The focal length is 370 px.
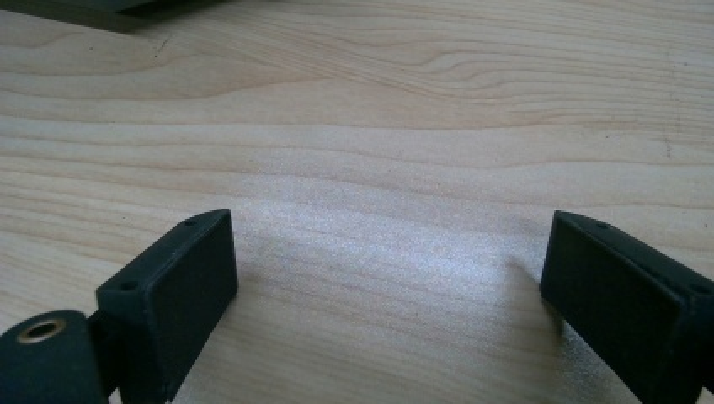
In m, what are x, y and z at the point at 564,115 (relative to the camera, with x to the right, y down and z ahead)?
(0.065, -0.027, 0.113)

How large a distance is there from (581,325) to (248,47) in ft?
0.41

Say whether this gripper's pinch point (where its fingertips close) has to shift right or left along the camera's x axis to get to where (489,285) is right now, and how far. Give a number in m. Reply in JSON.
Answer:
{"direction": "right", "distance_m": 0.023}

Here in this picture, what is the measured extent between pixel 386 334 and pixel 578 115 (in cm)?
9.0

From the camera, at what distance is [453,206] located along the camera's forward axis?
9.7 cm

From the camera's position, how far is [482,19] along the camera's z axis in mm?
134

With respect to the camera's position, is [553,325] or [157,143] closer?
[553,325]

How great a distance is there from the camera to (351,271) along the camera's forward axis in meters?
0.09

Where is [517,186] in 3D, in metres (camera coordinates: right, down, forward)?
(0.044, -0.004, 0.100)

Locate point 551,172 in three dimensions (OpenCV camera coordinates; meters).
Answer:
(0.055, -0.008, 0.103)

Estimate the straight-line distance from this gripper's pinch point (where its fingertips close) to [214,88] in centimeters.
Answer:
6.9

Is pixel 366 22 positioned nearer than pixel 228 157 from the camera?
No

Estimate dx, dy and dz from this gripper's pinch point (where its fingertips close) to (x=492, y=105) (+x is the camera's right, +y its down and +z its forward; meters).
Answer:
(0.034, -0.037, 0.002)

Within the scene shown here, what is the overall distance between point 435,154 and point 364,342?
0.06m

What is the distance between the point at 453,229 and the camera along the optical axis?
0.09m

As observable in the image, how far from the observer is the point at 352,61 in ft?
0.40

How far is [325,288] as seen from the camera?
0.09 metres

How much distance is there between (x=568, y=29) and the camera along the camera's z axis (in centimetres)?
13.3

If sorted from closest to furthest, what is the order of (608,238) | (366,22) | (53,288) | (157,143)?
(608,238) → (53,288) → (157,143) → (366,22)

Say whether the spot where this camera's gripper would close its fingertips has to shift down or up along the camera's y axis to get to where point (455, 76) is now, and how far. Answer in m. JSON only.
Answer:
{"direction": "up", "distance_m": 0.047}

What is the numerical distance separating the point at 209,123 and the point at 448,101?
7.3 cm

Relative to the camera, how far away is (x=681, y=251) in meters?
0.09

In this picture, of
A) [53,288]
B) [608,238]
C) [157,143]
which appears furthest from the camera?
[157,143]

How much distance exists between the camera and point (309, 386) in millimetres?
76

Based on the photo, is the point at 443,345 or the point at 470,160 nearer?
the point at 443,345

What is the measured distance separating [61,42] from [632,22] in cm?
20.6

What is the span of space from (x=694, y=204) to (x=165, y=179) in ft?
0.47
